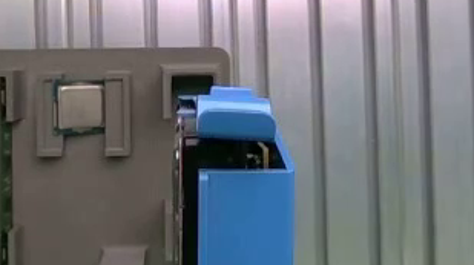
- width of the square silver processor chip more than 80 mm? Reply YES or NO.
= NO
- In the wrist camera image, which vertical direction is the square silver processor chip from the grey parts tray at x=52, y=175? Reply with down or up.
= up
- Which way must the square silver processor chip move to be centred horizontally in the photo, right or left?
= right
